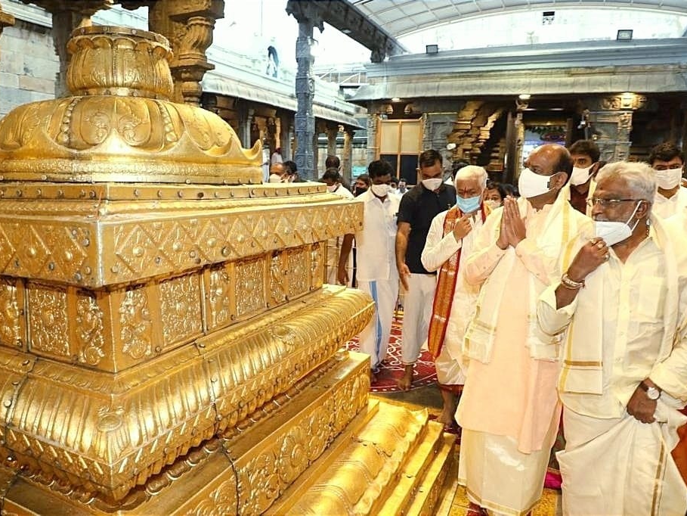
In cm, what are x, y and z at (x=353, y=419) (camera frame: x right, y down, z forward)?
(4, 71, 212)

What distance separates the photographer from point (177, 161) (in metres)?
1.31

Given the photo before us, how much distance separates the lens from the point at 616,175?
1.67 m

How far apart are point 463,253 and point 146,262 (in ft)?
7.92

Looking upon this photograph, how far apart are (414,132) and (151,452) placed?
43.6 ft

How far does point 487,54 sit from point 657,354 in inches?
526

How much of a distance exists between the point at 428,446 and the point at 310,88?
33.5 ft

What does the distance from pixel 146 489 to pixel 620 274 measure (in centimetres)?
169

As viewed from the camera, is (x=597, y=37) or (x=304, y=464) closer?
(x=304, y=464)

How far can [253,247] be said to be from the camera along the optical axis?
54.3 inches

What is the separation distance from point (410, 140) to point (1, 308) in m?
13.1

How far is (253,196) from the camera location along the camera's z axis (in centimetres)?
150

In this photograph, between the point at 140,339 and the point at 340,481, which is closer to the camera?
the point at 140,339

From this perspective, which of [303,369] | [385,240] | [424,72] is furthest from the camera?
[424,72]

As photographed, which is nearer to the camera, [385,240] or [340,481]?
[340,481]

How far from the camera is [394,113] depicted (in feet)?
45.4

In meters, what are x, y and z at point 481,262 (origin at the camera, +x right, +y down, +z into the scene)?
(0.66, 0.02, 2.31)

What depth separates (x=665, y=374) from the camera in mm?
1710

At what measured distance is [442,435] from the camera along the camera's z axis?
246 cm

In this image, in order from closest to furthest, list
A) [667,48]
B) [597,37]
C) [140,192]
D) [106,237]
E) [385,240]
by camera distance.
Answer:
[106,237] < [140,192] < [385,240] < [667,48] < [597,37]

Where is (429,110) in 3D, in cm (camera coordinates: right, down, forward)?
(233, -399, 1312)

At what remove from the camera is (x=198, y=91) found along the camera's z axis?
4329 millimetres

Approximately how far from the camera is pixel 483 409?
7.23 ft
